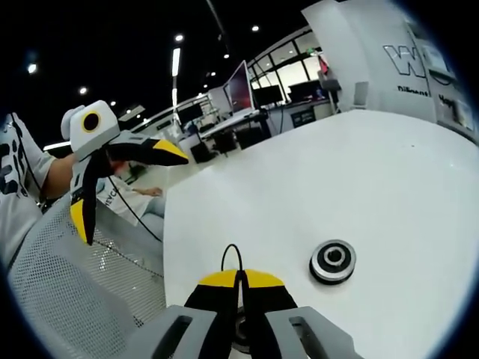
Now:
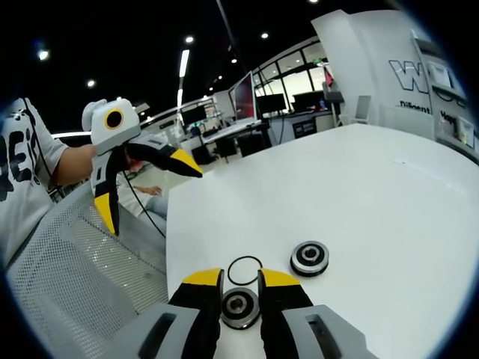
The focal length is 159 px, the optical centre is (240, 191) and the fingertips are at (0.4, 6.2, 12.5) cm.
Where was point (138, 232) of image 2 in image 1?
[131, 238]
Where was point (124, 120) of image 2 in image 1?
[101, 121]
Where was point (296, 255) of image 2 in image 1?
[317, 259]
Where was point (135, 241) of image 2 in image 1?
[128, 249]
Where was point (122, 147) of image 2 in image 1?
[103, 150]
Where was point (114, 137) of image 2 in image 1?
[93, 140]
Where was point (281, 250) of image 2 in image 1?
[297, 253]
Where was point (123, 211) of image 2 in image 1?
[114, 217]
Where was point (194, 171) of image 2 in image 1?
[179, 158]
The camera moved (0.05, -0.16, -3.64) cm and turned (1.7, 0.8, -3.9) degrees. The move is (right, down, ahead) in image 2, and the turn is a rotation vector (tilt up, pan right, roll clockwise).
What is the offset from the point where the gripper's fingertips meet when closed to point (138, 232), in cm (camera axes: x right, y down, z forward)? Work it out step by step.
In image 1: (131, 238)
Lens distortion: too large to triangulate
Estimated depth ≈ 24.0 cm
Right of the camera ≈ -18.6 cm
Down from the camera ≈ 7.5 cm
From the fingertips = (right, down, depth) - fingertips = (-18.6, 7.5, 24.0) - (0.4, 6.2, 12.5) = (-19.0, 1.3, 11.5) cm
Between the fingers? no
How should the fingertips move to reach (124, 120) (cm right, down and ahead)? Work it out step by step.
In image 1: (101, 121)
Lens distortion: too large to triangulate
Estimated depth ≈ 15.7 cm
Right of the camera ≈ -15.8 cm
Down from the camera ≈ -9.7 cm
From the fingertips = (right, down, depth) - fingertips = (-15.8, -9.7, 15.7) - (0.4, 6.2, 12.5) = (-16.2, -15.9, 3.2) cm
Between the fingers? no
